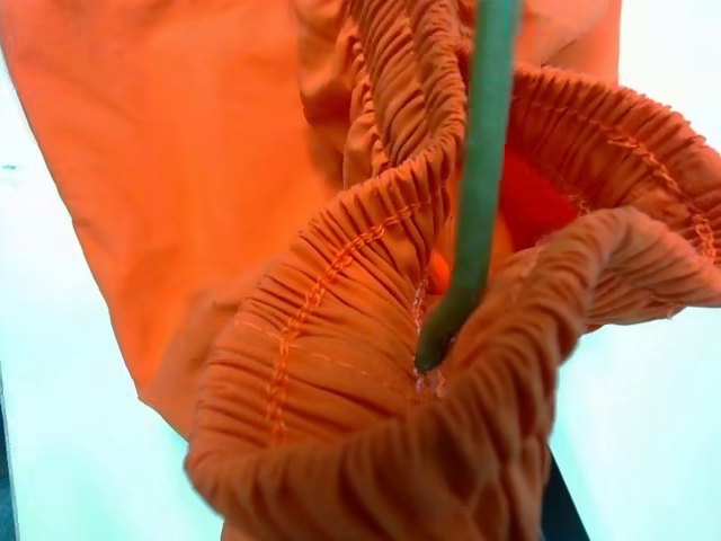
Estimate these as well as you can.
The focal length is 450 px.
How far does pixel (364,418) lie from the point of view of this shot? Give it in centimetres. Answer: approx. 7.1 centimetres
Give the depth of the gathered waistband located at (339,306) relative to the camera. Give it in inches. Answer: approx. 3.2 inches
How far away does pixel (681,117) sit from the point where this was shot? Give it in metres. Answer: approx. 0.085 metres
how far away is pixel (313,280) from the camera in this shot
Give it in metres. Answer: approx. 0.081 metres
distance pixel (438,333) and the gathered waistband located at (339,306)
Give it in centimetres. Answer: approx. 1.9 centimetres
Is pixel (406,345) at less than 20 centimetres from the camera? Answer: yes
